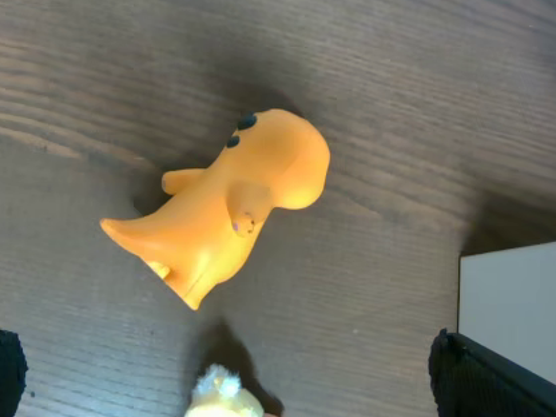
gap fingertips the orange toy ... 15 cm
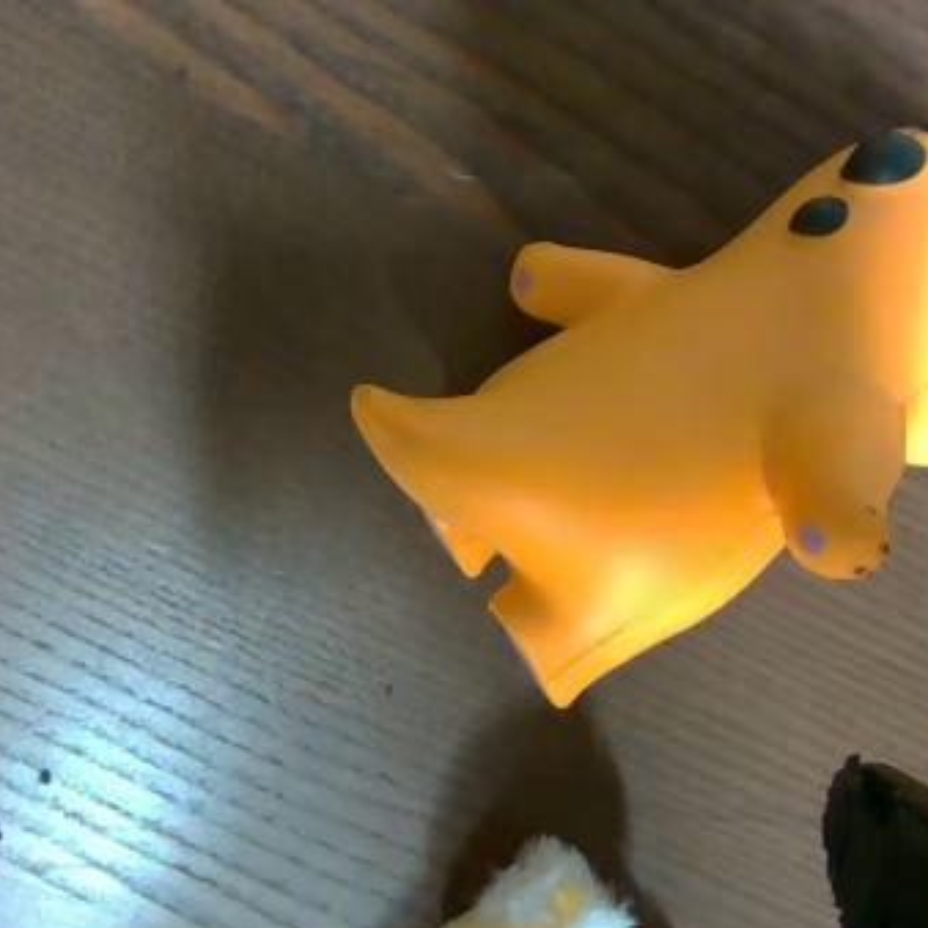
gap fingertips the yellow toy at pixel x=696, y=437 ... 9 cm
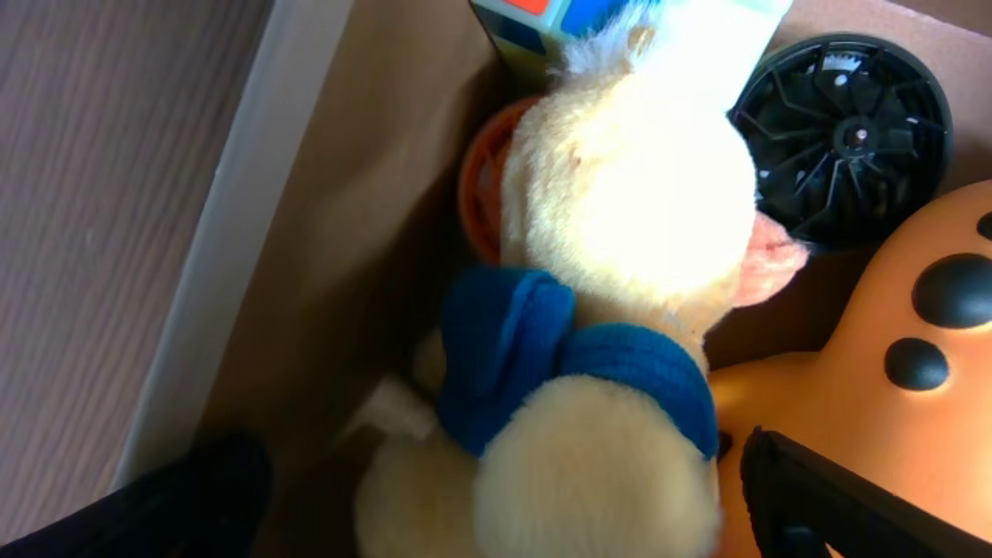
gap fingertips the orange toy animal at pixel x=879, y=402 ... 7 cm
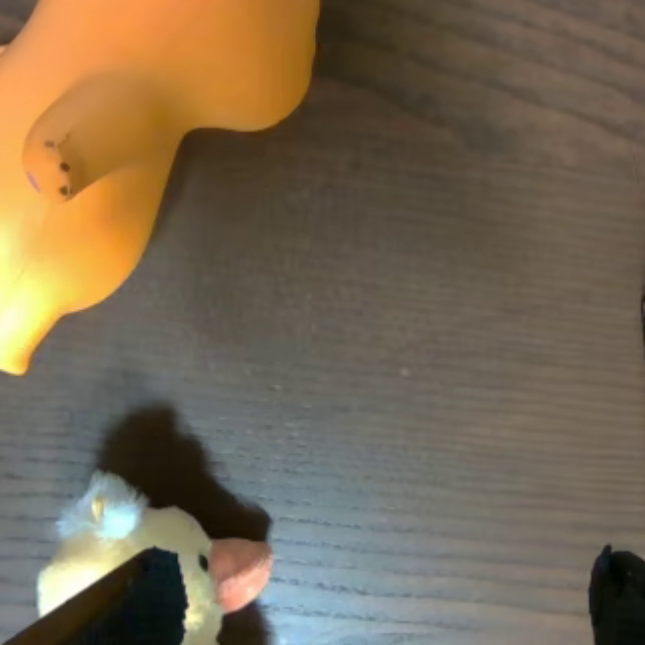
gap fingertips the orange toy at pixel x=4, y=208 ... 12 cm
